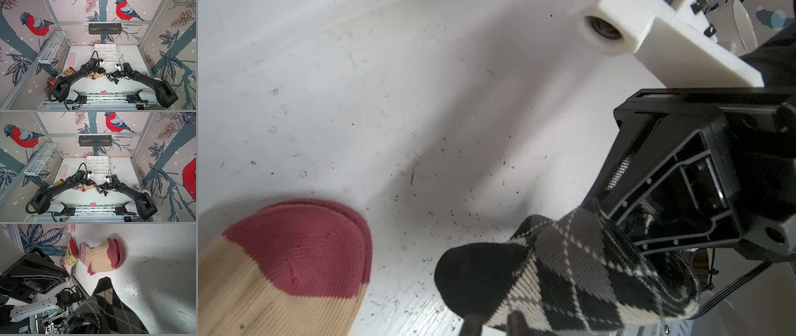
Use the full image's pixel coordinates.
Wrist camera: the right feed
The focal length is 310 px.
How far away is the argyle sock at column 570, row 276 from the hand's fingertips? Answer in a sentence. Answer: Right now, the argyle sock at column 570, row 276 is 49mm from the gripper tips.
